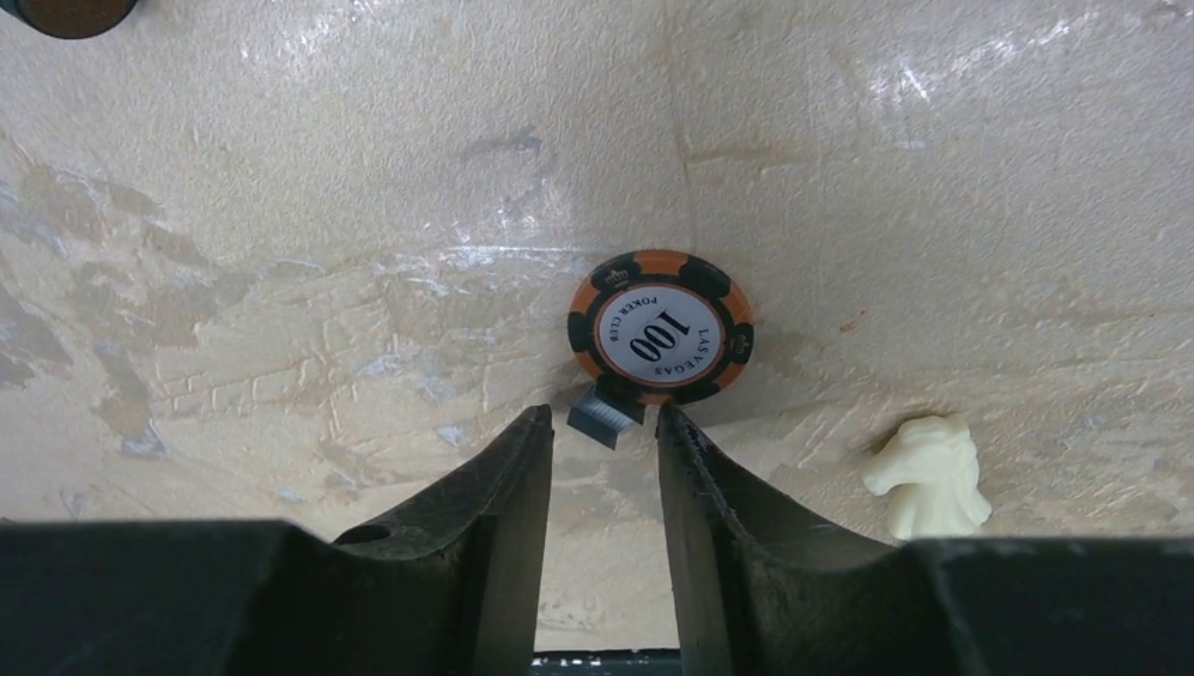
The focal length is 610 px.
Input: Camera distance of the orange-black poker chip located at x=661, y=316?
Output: 12.8 centimetres
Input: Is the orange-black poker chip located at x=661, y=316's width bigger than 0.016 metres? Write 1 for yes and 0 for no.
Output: 1
